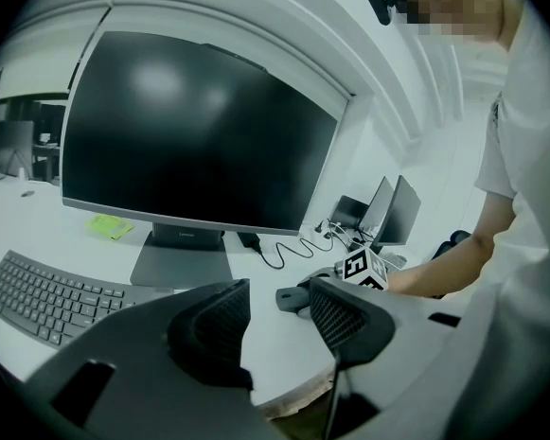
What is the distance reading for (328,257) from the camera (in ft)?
1.865

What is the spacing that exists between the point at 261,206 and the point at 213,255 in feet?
0.620

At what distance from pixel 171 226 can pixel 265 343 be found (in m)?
0.314

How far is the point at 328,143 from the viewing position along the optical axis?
309 mm

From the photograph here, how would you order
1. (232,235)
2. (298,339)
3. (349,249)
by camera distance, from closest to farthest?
1. (298,339)
2. (232,235)
3. (349,249)

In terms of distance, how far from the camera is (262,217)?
12.38 inches

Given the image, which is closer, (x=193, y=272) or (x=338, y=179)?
(x=193, y=272)

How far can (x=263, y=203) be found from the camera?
0.302 meters

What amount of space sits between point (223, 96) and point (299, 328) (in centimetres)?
45.4

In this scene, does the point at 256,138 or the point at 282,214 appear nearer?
the point at 256,138

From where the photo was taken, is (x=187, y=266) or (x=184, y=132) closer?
(x=184, y=132)

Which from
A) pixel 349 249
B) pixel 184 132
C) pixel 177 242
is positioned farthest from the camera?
pixel 349 249

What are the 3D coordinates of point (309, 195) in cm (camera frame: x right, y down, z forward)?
(8.6, -6.2, 34.9)

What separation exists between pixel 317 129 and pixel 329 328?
34.9 cm

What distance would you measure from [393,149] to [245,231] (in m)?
1.545

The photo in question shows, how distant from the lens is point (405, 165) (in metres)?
1.173

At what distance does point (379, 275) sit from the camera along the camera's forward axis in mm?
199

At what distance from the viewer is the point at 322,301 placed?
83 millimetres

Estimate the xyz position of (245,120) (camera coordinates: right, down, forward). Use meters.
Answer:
(-0.053, -0.173, 0.216)

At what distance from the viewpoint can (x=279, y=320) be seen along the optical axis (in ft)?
0.856

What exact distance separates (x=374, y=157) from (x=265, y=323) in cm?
126.9

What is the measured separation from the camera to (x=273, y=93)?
0.689ft

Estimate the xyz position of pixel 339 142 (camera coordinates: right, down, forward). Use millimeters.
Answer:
(472, -574, 909)
